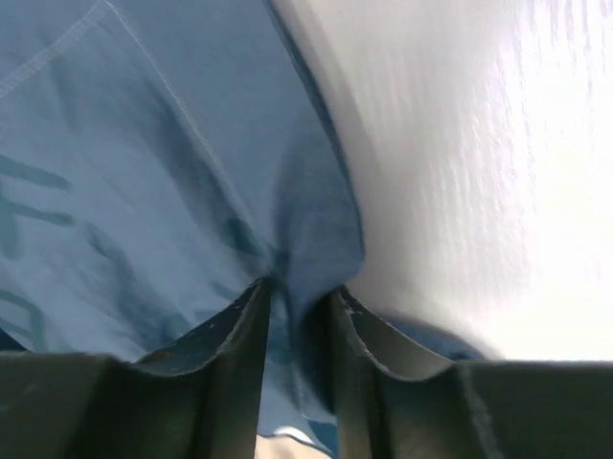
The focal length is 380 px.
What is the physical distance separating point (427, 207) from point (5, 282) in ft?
0.79

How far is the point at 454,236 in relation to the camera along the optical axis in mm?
118

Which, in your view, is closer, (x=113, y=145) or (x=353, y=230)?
(x=353, y=230)

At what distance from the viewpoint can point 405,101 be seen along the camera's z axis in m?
0.10

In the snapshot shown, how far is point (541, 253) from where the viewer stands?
112 mm

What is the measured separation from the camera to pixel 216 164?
5.35 inches

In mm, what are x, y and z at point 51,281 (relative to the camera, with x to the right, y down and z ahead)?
(-145, 28, 211)

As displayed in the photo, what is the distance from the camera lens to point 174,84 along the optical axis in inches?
5.00

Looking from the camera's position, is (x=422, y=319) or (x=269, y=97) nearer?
(x=269, y=97)

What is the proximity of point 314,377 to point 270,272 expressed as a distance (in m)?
0.05

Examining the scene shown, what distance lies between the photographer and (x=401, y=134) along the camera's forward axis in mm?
108

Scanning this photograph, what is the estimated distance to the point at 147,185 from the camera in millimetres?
154

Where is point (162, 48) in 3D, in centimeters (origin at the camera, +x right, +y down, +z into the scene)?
(-4.7, -6.0, 12.1)

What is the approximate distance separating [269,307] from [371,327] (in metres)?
0.05

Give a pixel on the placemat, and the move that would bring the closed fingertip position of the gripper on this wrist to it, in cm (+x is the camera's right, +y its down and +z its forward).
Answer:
(144, 173), offset (-6.2, -4.4, 0.2)

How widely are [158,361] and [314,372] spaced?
96 millimetres

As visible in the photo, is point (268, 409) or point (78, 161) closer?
point (78, 161)

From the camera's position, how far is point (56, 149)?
0.530ft
